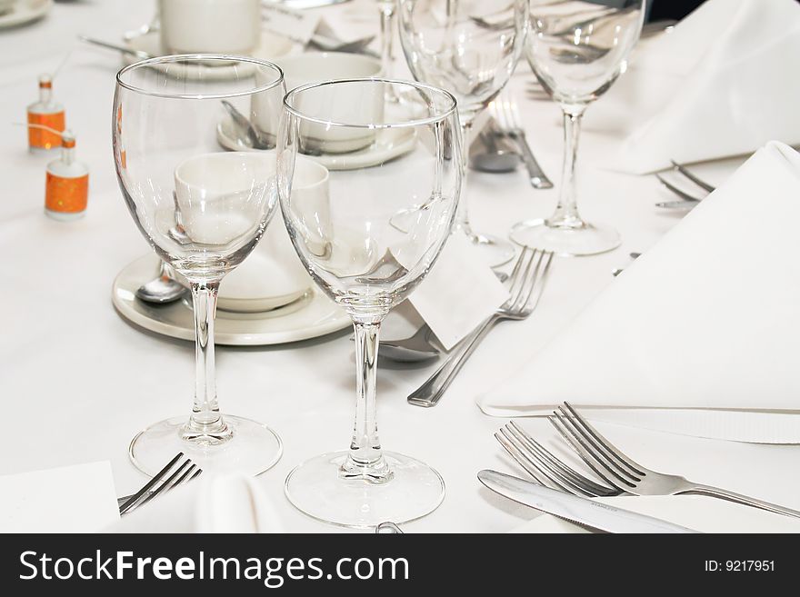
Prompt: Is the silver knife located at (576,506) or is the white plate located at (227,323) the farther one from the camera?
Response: the white plate

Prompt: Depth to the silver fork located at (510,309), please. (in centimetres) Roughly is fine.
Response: approx. 88 cm

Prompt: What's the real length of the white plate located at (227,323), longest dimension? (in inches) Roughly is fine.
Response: approx. 5 in

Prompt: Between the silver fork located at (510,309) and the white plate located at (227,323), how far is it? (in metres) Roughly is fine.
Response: approx. 0.16 m

